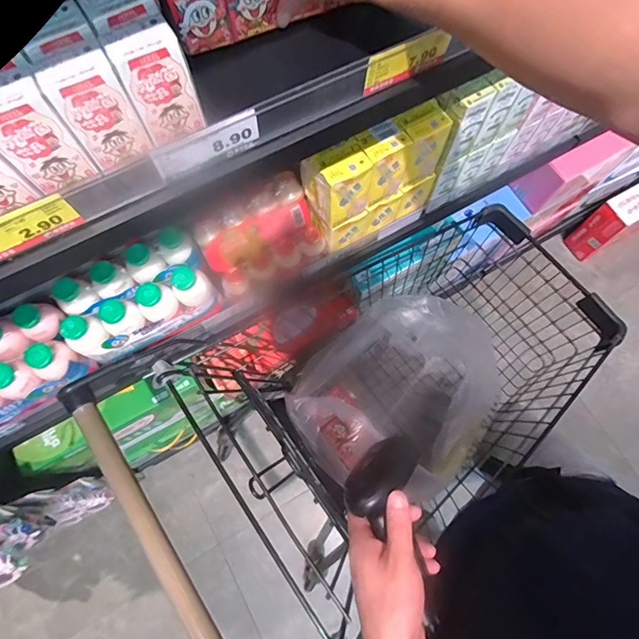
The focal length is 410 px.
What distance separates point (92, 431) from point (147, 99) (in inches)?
13.71

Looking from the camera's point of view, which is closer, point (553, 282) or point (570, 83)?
point (570, 83)

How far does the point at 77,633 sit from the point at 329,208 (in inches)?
52.14

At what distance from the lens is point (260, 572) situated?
1.179m

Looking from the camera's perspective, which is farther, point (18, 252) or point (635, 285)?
point (635, 285)

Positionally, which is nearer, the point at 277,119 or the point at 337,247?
the point at 277,119

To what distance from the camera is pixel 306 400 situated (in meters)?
0.707

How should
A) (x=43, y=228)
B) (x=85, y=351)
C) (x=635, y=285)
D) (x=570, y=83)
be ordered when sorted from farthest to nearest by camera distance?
(x=635, y=285)
(x=85, y=351)
(x=43, y=228)
(x=570, y=83)

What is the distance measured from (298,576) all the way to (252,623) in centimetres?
18.0

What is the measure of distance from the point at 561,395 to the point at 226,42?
2.181 feet

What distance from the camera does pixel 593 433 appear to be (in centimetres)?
130.1

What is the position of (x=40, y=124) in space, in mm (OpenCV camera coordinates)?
(-201, -140, 295)

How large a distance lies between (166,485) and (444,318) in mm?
966

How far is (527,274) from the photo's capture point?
79.1 cm

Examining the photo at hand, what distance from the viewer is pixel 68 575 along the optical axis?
1141mm

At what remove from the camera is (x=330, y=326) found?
3.059ft

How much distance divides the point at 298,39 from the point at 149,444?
0.959 metres

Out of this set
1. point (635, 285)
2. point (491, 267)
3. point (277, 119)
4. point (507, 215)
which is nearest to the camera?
point (277, 119)

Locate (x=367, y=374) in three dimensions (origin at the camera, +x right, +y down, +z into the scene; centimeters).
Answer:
(11.0, 12.6, 94.7)

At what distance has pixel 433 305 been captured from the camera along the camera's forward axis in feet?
2.816

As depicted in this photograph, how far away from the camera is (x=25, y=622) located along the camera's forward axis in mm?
1129

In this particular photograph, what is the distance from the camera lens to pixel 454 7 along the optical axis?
0.285 m

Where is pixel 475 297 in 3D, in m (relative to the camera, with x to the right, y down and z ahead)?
(0.363, -0.050, 0.954)
